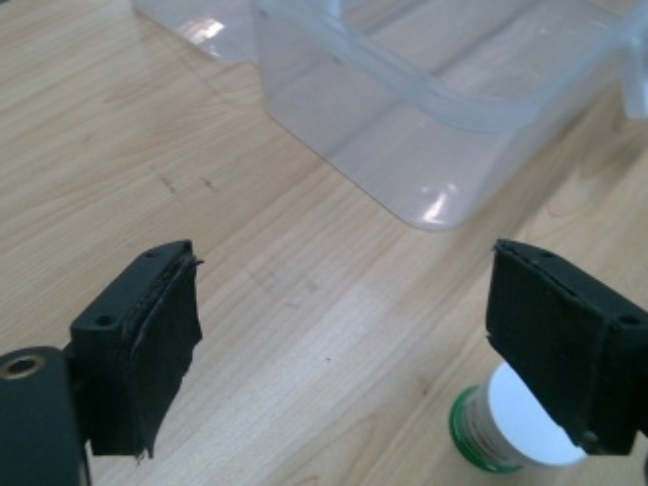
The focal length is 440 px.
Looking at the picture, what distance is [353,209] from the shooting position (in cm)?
28.0

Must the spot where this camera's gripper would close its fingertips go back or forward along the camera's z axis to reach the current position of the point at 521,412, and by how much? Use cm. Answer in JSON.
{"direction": "forward", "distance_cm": 5.4}

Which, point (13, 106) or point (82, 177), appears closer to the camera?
point (82, 177)

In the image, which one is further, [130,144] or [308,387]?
[130,144]

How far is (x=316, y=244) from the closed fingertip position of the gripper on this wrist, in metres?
0.15

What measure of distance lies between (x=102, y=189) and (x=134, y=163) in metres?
0.03

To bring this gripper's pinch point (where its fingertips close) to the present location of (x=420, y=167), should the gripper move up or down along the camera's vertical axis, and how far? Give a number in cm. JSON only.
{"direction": "up", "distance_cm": 4.9}

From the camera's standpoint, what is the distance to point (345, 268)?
25.8 centimetres

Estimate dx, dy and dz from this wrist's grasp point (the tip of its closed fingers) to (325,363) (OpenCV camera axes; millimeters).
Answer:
(-2, 55, 115)

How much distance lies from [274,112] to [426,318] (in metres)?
0.17

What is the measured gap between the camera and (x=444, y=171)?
9.32 inches

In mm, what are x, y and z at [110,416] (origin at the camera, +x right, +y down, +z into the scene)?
(-34, 28, 68)

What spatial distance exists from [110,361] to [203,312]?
0.587 ft

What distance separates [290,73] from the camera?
0.27 metres

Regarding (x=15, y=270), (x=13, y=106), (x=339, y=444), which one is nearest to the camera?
(x=339, y=444)

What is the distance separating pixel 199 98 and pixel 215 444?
24.2 centimetres

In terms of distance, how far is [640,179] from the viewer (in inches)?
11.85

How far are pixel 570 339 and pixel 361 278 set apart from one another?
177 mm

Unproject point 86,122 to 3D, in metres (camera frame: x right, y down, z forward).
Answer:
(-0.174, -0.088, 0.310)

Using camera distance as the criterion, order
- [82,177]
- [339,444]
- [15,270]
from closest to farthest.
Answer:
[339,444] → [15,270] → [82,177]

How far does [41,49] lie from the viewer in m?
0.35

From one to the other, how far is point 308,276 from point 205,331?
0.07m

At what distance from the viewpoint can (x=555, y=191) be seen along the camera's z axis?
0.962 ft

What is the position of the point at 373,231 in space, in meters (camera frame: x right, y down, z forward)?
(0.030, -0.007, 0.272)

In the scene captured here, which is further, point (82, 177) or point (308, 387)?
point (82, 177)

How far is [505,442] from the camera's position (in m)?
0.17

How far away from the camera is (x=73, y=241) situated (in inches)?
10.19
